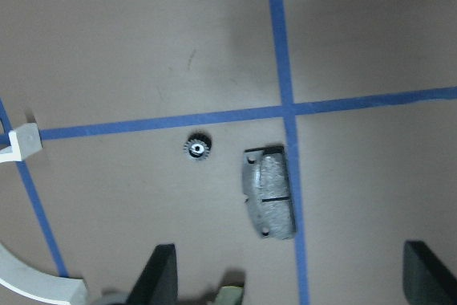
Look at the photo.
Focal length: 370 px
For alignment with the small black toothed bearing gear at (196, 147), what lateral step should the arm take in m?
0.065 metres left
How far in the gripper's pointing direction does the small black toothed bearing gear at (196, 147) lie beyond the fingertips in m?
0.152 metres
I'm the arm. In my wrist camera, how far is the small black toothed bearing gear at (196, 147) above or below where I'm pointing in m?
0.015 metres up
